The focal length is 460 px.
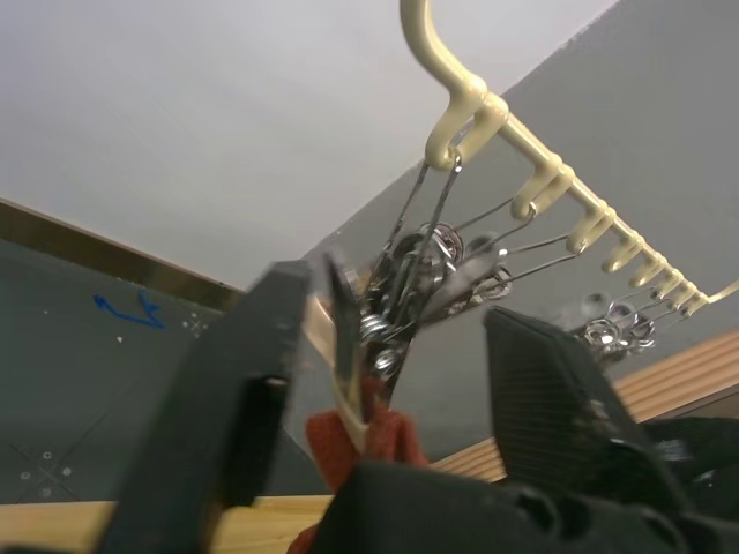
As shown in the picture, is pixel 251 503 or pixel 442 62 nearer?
pixel 251 503

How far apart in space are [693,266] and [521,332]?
53.7 centimetres

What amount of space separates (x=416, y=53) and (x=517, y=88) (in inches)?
27.39

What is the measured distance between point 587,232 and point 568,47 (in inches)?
23.02

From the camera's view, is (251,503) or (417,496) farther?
(251,503)

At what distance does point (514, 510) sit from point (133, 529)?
39mm

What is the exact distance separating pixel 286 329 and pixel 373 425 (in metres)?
0.038

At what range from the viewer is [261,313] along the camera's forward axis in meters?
0.076

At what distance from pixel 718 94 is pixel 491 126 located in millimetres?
564

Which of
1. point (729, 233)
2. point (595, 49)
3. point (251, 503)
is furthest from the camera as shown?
point (595, 49)

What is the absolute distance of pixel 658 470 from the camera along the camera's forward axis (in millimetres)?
61

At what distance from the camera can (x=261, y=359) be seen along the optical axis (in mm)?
67

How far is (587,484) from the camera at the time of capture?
0.065m

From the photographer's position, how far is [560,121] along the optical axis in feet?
2.240

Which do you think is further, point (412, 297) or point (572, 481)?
point (412, 297)

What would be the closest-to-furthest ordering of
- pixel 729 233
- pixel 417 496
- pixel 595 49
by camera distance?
pixel 417 496 < pixel 729 233 < pixel 595 49

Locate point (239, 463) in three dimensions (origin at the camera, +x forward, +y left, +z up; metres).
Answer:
(0.062, 0.018, -0.026)

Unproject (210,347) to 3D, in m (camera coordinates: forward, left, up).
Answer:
(0.068, 0.024, -0.011)

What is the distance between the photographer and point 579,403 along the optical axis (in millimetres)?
71

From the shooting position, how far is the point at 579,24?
0.684 metres

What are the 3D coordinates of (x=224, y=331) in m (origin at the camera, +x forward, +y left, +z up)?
(0.072, 0.022, -0.009)

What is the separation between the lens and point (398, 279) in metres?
0.138

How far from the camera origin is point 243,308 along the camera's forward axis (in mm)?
77
